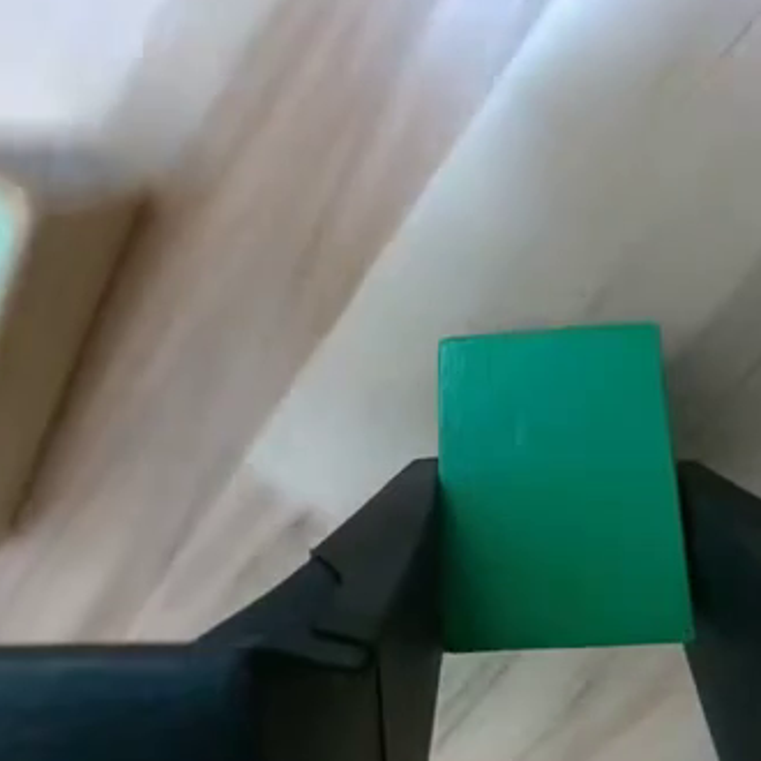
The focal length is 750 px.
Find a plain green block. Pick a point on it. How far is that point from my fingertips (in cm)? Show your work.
Where the fingertips would meet: pixel (551, 500), depth ≈ 11.0 cm
Plain green block: pixel (563, 538), depth ≈ 9.0 cm
Ahead = object depth − fingertip depth = 9.0 − 11.0 = -2.0 cm
Right of the fingertips ≈ 0.0 cm
Down from the fingertips ≈ 0.1 cm
Straight-line distance = √(ahead² + right² + down²) = √((-2.0)² + 0.0² + 0.1²) = 2.0 cm
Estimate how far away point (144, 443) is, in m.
0.128
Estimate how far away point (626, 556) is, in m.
0.089
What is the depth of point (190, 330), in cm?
12.1
